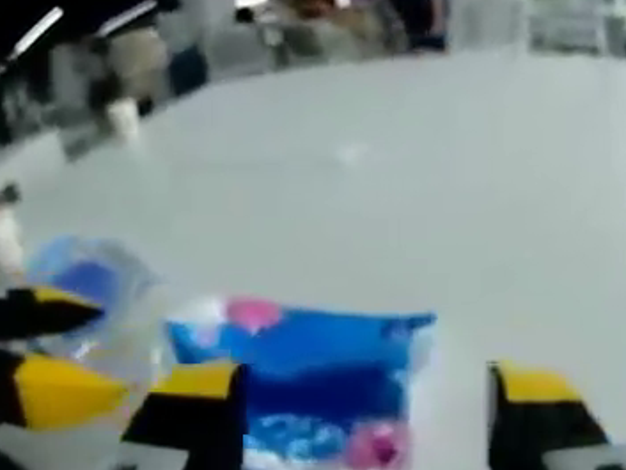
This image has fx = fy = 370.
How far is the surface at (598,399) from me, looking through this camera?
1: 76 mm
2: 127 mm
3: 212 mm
2
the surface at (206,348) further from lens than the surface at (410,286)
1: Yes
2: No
2
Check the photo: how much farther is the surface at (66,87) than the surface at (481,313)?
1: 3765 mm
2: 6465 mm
1
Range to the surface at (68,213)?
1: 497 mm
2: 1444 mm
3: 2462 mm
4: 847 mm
1
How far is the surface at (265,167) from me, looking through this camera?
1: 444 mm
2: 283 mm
1
